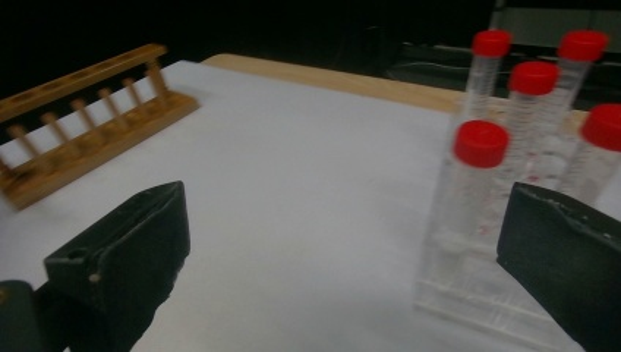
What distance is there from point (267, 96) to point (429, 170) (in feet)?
0.865

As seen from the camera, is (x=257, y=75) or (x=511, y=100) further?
(x=257, y=75)

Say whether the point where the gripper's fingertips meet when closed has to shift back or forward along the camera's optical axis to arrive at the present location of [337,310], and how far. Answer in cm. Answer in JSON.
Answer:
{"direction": "forward", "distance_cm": 9.9}

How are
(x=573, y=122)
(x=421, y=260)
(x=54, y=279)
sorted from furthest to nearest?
(x=573, y=122) → (x=421, y=260) → (x=54, y=279)

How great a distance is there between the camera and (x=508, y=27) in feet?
4.589

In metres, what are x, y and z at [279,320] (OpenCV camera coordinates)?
(-0.021, 0.096, 0.211)

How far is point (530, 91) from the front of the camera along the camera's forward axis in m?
0.169

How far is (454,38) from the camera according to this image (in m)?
1.965

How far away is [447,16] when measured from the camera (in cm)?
191.4

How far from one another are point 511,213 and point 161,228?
0.087m

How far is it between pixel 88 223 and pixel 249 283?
18.5 cm

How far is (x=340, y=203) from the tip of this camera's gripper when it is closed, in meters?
0.175

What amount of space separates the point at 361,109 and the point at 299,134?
0.089m

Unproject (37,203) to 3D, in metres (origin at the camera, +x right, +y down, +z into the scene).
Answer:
(-0.289, 0.029, 0.335)

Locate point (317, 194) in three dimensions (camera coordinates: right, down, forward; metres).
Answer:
(0.007, 0.018, 0.298)

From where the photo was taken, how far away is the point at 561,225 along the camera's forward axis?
70 mm

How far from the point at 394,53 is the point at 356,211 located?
1811 millimetres

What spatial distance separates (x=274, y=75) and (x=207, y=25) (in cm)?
87.4

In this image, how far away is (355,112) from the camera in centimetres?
40.0

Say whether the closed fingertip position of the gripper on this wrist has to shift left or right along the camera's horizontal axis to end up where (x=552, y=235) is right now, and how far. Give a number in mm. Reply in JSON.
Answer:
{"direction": "right", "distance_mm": 46}

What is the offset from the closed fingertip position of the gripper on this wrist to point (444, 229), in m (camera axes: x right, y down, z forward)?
(0.063, 0.022, 0.058)

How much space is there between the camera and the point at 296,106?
0.428 meters

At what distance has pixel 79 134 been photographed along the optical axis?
0.441m

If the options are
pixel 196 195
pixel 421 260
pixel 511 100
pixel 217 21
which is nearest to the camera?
pixel 511 100

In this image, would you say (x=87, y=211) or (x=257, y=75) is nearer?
(x=87, y=211)

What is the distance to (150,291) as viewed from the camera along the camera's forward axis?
6.9 centimetres

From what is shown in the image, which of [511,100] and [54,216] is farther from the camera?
[54,216]
